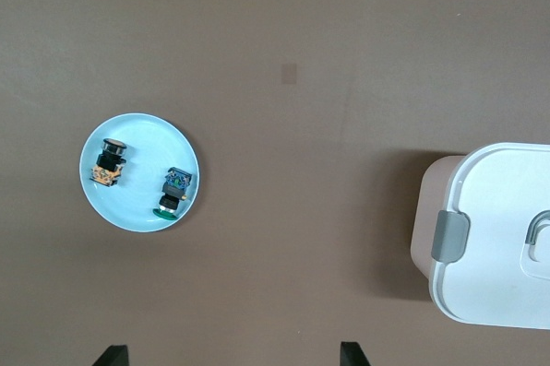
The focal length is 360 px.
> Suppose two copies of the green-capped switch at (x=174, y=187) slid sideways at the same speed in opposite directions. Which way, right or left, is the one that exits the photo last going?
right
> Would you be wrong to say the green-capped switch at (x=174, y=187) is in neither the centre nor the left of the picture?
yes
